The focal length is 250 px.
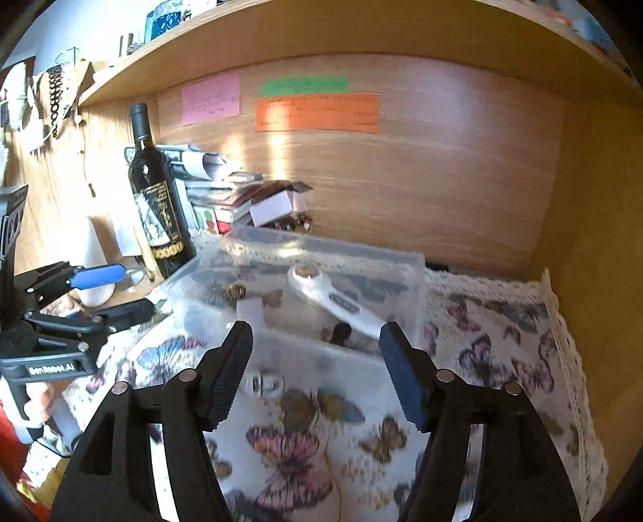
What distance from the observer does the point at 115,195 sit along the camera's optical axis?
1.125 feet

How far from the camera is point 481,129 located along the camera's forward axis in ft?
0.852

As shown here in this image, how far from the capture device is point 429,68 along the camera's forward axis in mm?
238

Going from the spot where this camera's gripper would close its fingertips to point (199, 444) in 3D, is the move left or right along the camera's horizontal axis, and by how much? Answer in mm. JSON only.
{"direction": "left", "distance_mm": 31}

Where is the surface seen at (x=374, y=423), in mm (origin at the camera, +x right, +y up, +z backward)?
(52, -138, -183)

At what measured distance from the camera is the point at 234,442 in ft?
0.545

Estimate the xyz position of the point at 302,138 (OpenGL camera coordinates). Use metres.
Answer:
(-0.021, 0.207, -0.364)

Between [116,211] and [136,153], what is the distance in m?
0.160

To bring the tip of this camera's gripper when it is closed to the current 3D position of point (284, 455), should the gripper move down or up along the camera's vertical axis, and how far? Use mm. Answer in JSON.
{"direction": "down", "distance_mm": 118}

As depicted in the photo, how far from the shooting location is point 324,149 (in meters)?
0.365

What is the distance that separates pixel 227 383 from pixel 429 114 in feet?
1.258

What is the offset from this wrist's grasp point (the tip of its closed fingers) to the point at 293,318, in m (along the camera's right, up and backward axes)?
(-0.027, -0.026, -0.162)

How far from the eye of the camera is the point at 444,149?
0.988ft

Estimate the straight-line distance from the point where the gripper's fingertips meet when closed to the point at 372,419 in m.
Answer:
0.124

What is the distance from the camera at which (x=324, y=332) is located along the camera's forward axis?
27.2 cm

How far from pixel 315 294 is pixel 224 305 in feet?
0.399

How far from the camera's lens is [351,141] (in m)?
0.344

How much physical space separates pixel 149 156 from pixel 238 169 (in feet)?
0.567

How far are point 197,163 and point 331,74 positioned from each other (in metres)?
0.239

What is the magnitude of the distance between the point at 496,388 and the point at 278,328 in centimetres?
25.8

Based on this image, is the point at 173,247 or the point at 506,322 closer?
the point at 506,322

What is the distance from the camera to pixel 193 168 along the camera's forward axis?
1.049 ft

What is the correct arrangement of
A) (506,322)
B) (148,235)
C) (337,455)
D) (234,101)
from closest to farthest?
(337,455)
(506,322)
(148,235)
(234,101)

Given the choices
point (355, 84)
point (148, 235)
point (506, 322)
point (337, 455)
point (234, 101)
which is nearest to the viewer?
point (337, 455)

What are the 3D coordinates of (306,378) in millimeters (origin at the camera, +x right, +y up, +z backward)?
(-9, -108, -224)

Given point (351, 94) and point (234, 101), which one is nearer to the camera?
point (351, 94)

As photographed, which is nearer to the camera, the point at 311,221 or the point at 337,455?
the point at 337,455
